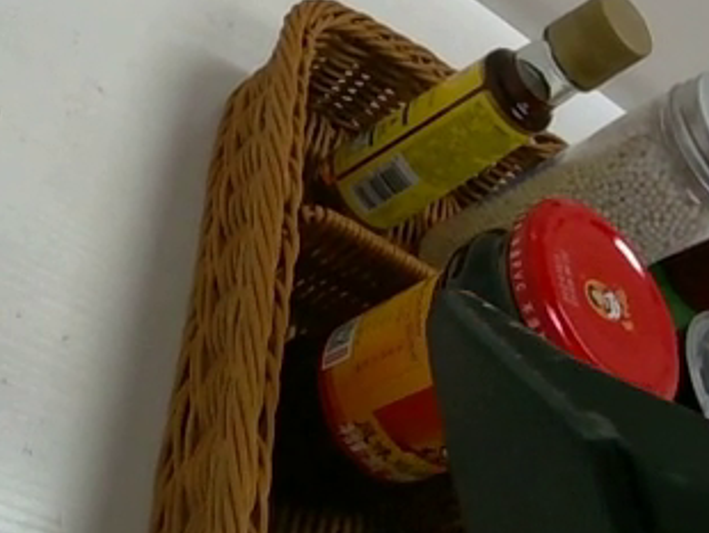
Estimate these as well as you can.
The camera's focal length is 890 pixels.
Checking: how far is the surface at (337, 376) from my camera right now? 29.5 cm or so.
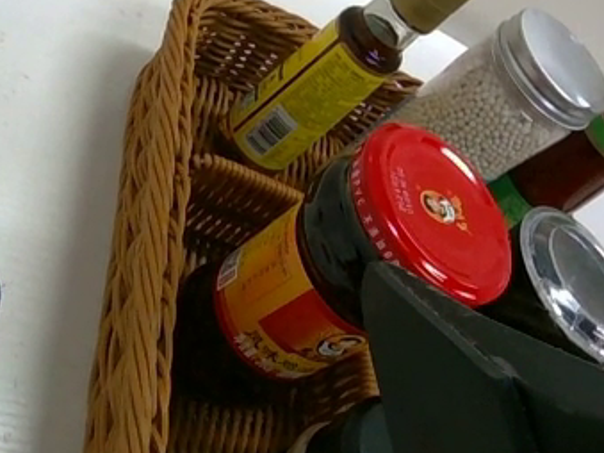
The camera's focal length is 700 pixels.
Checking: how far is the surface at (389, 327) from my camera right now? 13.3 cm or so.
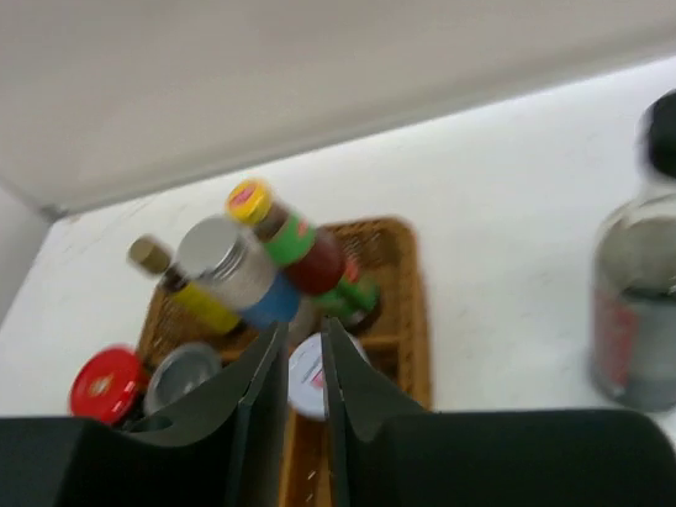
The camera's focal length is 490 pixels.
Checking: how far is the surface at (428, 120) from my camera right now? 60.6 cm or so.
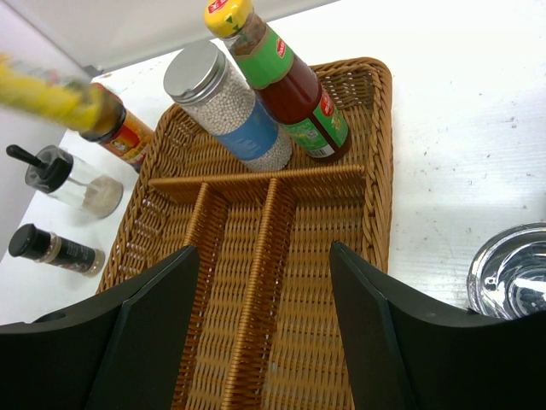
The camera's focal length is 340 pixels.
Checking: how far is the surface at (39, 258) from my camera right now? 40.1 cm or so.
